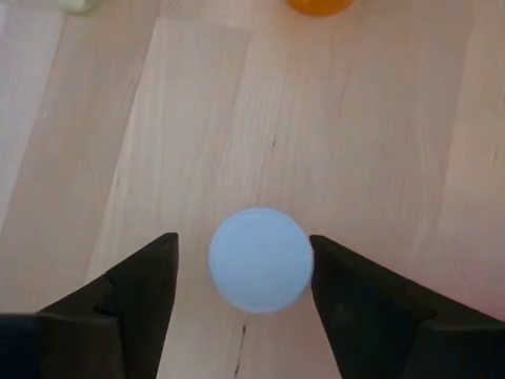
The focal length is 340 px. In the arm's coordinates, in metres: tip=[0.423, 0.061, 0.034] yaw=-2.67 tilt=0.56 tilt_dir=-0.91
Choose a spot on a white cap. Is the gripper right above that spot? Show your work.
White cap: pixel (260, 256)
Spot straight below the gripper: (244, 252)
Gap right in the picture ≈ 0.005 m
Gap up in the picture ≈ -0.001 m
Picture right, in the arm's axes = (cos(yaw), sin(yaw)) = (cos(-2.67), sin(-2.67)) = (-0.891, -0.454)
Picture up, in the arm's axes = (-sin(yaw), cos(yaw)) = (0.454, -0.891)
Move = gap right × picture right + gap up × picture up = 0.005 × (-0.891, -0.454) + (-0.001) × (0.454, -0.891) = (-0.005, -0.001) m
Goal = tip + move = (0.423, 0.061) + (-0.005, -0.001) = (0.418, 0.060) m
Length of the move = √((-0.005)² + (-0.001)²) = 0.005 m
Lined up (within 0.02 m)? 0.005 < 0.02, so yes
